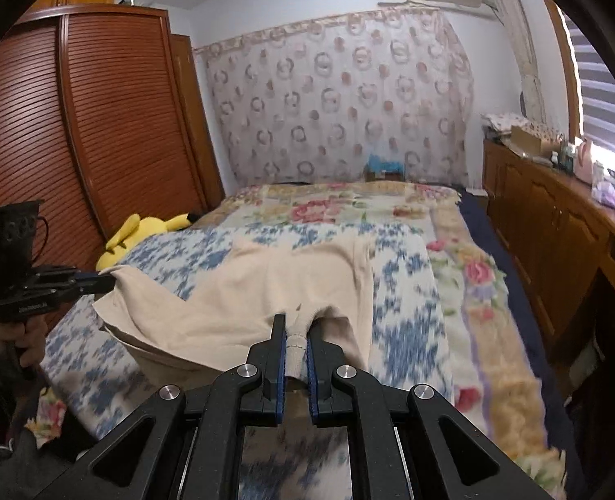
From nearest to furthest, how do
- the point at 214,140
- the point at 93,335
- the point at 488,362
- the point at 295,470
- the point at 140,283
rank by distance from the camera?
the point at 295,470 → the point at 140,283 → the point at 93,335 → the point at 488,362 → the point at 214,140

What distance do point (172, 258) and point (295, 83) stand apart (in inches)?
75.96

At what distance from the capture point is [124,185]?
0.905 metres

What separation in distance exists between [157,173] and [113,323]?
1.223 m

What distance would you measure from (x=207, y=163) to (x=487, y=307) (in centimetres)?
235.0

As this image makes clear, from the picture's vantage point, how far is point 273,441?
0.564 ft

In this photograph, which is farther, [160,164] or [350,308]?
[160,164]

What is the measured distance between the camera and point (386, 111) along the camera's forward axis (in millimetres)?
1740

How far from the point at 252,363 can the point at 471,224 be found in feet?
3.792

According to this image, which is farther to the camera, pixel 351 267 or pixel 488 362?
pixel 488 362

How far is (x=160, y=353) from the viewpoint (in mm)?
142

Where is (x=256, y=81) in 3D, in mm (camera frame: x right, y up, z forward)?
(-424, 1486, 1820)

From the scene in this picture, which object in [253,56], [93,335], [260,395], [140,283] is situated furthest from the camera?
[253,56]

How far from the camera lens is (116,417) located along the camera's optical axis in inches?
6.72

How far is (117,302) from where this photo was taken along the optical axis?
0.581 ft

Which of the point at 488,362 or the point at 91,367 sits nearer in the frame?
the point at 91,367

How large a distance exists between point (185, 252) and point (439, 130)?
2006 mm

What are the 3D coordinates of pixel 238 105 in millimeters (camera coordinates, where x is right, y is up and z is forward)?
(-612, 1328, 1977)

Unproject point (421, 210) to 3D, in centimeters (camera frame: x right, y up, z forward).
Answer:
(54.8, 19.0, 111.1)

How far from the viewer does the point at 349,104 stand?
1788 millimetres

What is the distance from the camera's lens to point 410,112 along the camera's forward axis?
1.674 metres

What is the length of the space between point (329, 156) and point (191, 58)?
65.80 inches

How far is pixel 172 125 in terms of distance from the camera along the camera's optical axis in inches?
45.45
